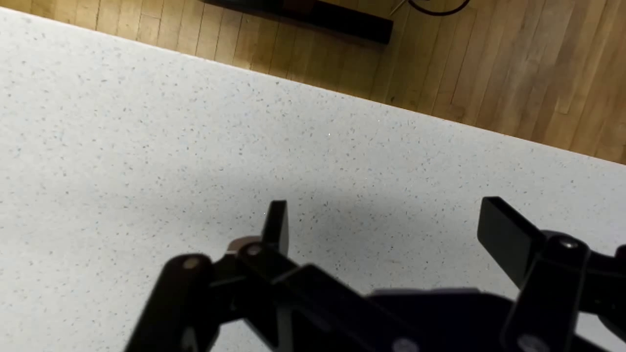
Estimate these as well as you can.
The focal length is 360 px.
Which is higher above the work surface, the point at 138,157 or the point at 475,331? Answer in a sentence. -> The point at 475,331 is higher.
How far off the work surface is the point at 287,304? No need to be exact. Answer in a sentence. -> Its height is 27 cm.
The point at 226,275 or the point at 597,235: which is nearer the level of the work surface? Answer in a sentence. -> The point at 597,235 is lower.
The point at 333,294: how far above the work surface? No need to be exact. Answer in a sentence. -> It's 27 cm up.
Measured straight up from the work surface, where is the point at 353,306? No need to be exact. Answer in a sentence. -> Its height is 28 cm.
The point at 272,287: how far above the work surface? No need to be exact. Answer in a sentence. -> Its height is 26 cm.
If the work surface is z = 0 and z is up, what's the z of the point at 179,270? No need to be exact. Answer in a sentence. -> It's 25 cm up.
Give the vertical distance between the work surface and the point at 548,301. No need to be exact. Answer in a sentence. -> It's 28 cm up.
